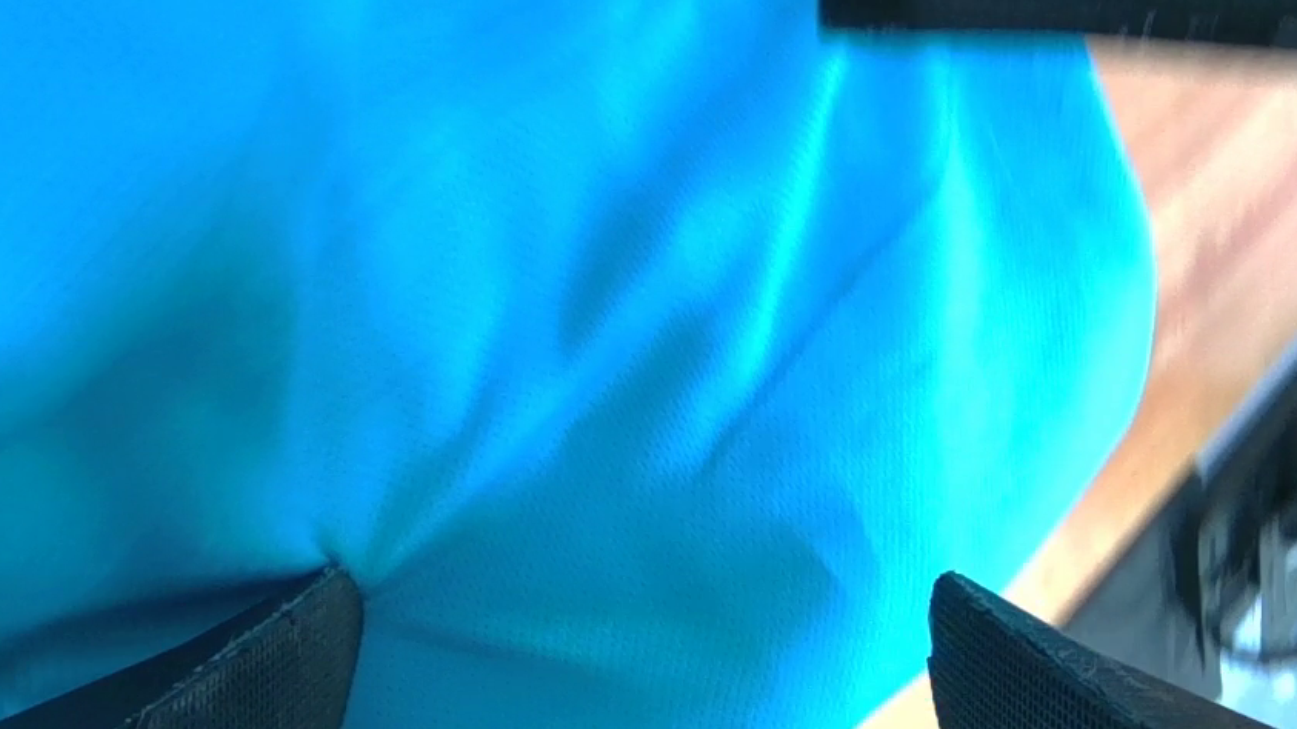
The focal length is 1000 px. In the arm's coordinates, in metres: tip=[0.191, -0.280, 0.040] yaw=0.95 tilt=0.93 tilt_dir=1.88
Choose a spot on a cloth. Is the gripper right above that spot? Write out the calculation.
Cloth: pixel (242, 246)
Going straight down, the gripper lands at: (547, 566)
Error right in the picture ≈ -0.045 m
Error up in the picture ≈ 0.050 m
Picture right, in the arm's axes = (cos(yaw), sin(yaw)) = (cos(0.95), sin(0.95)) = (0.582, 0.813)
Picture up, in the arm's axes = (-sin(yaw), cos(yaw)) = (-0.813, 0.582)
Move = error right × picture right + error up × picture up = -0.045 × (0.582, 0.813) + 0.050 × (-0.813, 0.582) = (-0.067, -0.007) m
Goal = tip + move = (0.191, -0.280) + (-0.067, -0.007) = (0.124, -0.287) m
Distance to move = √((-0.067)² + (-0.007)²) = 0.067 m
Lined up (within 0.02 m)? 0.067 ≥ 0.02, so no
